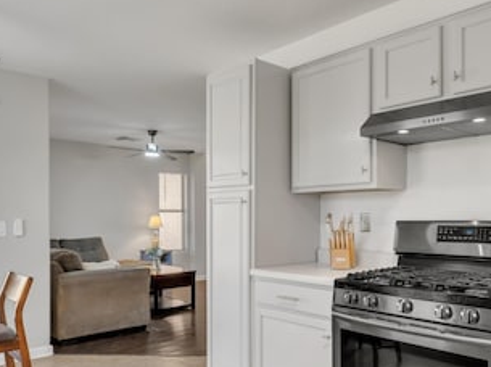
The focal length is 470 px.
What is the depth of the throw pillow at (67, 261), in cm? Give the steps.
Edges: (50, 260), (81, 260)
True size ≈ 30.3 cm
Apparent size = 81 − 50 = 31 px
Distance = focal length × true size / apparent size = 470 × 30.3 / 31 = 459.4 cm
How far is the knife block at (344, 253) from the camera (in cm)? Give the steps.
Edges: (342, 231), (342, 270)
True size ≈ 23.1 cm
Apparent size = 270 − 231 = 39 px
Distance = focal length × true size / apparent size = 470 × 23.1 / 39 = 278.4 cm
